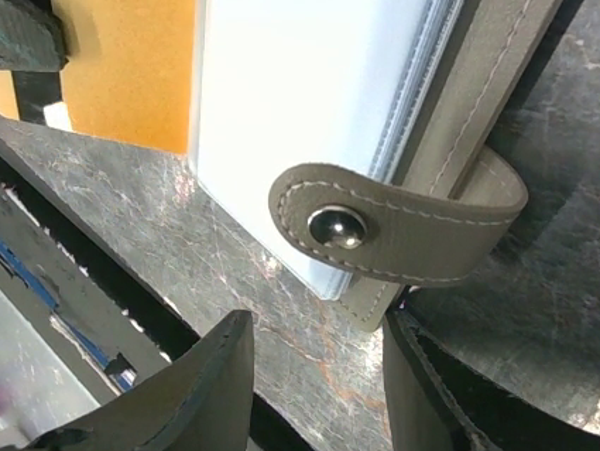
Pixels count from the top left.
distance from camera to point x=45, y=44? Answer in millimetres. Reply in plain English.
Looking through the camera, point x=45, y=44 is about 149 millimetres away.
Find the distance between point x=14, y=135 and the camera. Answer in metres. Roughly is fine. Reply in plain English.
From the lens, point x=14, y=135 is about 0.28 metres away.
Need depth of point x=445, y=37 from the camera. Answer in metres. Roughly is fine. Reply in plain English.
In this image, the depth of point x=445, y=37 is roughly 0.10 metres.
